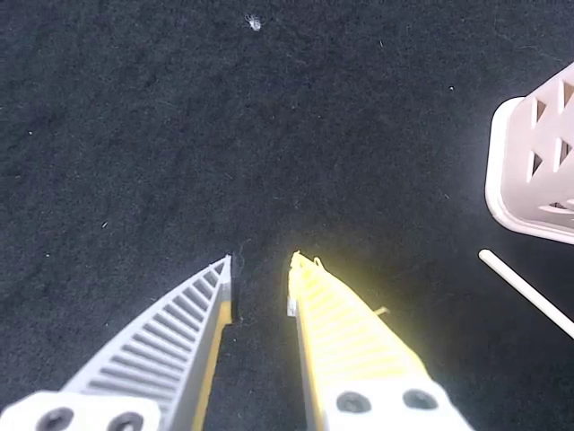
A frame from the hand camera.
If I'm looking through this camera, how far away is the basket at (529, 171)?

179 mm

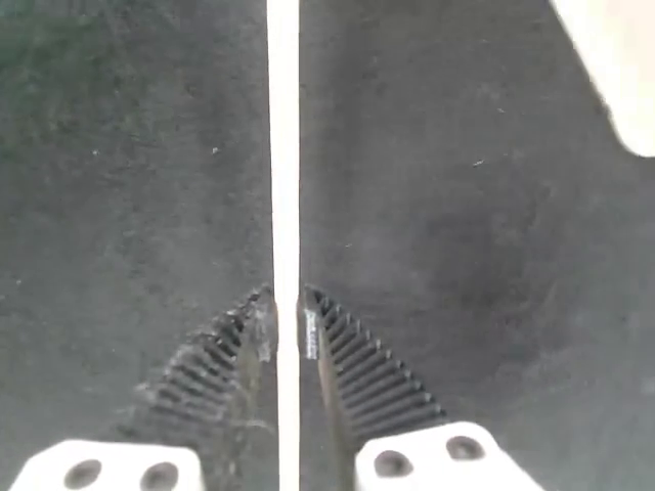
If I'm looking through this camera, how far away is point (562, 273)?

168 mm

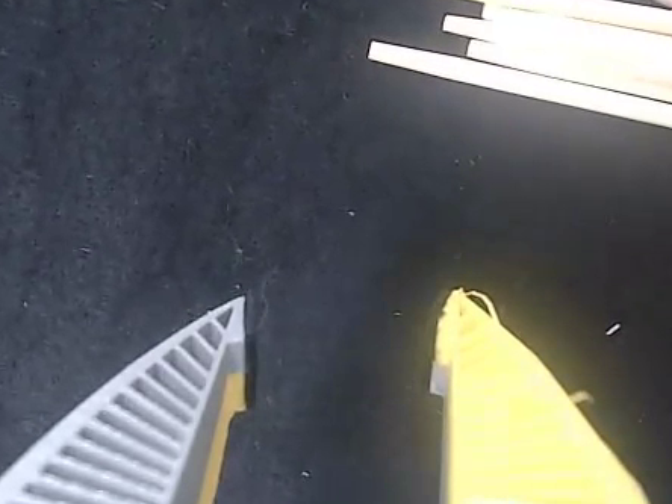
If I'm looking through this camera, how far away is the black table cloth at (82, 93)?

175 mm

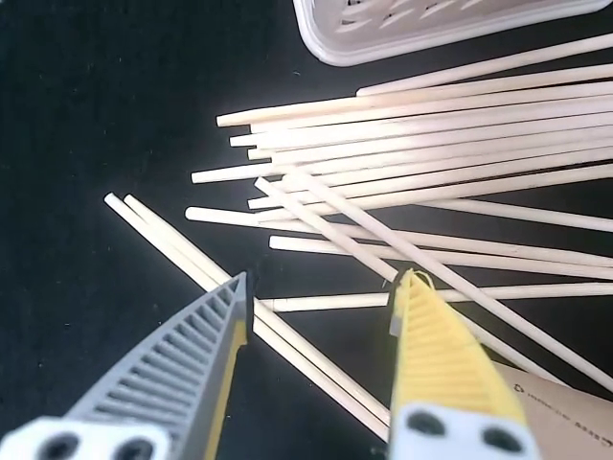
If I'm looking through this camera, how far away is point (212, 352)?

100 mm

